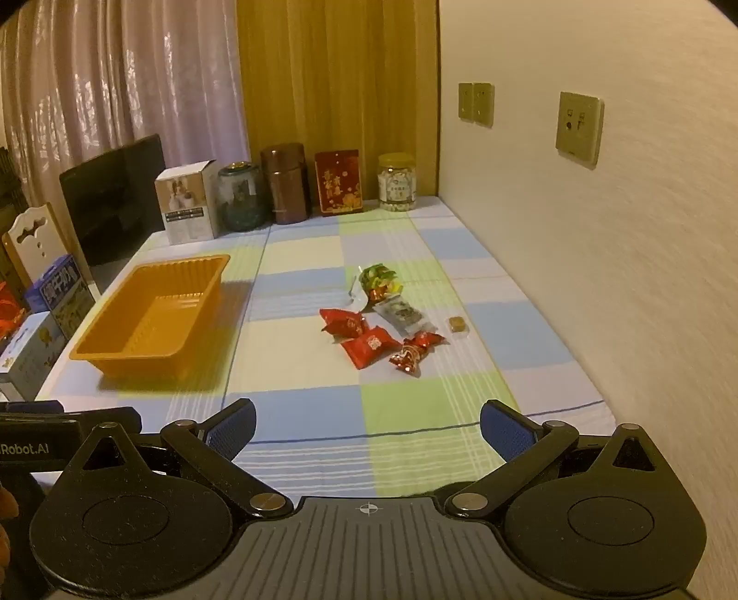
Which sits closer to the camera, the surface at (538, 393) or the surface at (444, 352), in this frame?

the surface at (538, 393)

Estimate the camera's range to the surface at (634, 328). [centimeters]

approx. 30.2 cm

What's the z-distance of the surface at (176, 106) from the camera? [centimeters]

approx. 129.3 cm

Of the surface at (123, 85) and the surface at (411, 543), which is a longer way from the camera?

the surface at (123, 85)

Estimate, in the real 3D scene, the distance from the surface at (538, 393) to the surface at (444, 352). [centimeters]

approx. 13.6 cm

Please give distance of the surface at (123, 85) from the surface at (634, 328). [centimeters]

approx. 213.3 cm

